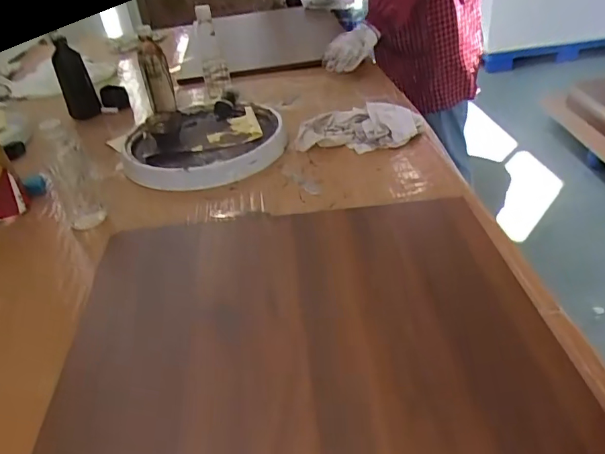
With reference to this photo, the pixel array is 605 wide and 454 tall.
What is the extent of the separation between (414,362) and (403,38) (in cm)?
128.1

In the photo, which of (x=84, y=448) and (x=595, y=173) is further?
(x=595, y=173)

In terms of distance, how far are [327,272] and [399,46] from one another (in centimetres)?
118.9

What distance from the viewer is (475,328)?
1.776 ft

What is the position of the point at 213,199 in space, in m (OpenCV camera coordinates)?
(-0.149, -0.046, 0.827)

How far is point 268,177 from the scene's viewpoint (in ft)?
2.83

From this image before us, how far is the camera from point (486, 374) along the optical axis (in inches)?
19.59

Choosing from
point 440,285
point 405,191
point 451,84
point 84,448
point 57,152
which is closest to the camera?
point 84,448

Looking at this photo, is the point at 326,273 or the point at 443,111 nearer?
the point at 326,273

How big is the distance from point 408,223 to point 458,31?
3.685 feet

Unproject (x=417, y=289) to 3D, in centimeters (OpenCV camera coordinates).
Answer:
(13.9, 7.6, 59.9)

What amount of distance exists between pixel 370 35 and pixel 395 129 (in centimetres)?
48.7

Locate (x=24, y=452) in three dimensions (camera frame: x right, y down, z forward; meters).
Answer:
(-0.249, 0.202, 0.445)

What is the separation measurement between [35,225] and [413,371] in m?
0.66

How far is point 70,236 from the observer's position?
0.78 meters

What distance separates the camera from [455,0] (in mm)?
1491

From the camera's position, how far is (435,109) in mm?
1668

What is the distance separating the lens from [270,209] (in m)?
0.80

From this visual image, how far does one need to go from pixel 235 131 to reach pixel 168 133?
0.417ft

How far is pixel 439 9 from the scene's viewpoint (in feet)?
5.01

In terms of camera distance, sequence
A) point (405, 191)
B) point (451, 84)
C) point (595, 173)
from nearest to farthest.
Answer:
point (405, 191) → point (451, 84) → point (595, 173)

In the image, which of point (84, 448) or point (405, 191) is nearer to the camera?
point (84, 448)

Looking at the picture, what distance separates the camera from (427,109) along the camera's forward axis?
1.68 meters
